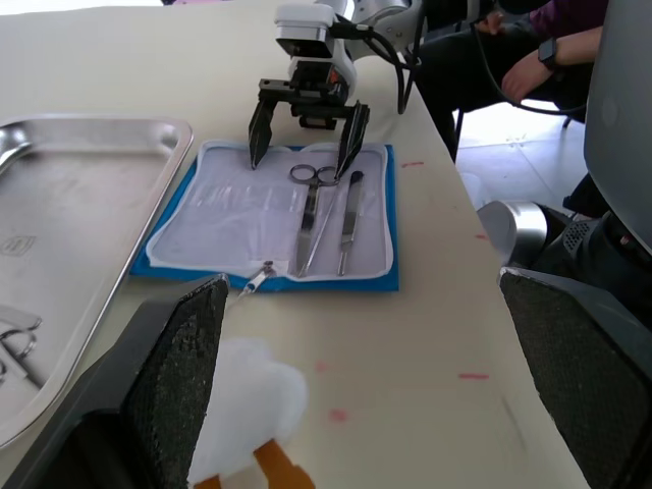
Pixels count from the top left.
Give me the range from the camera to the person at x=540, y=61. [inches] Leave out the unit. 33.6
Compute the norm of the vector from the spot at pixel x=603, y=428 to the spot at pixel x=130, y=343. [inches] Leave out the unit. 3.1
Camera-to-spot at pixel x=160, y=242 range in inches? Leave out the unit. 11.7
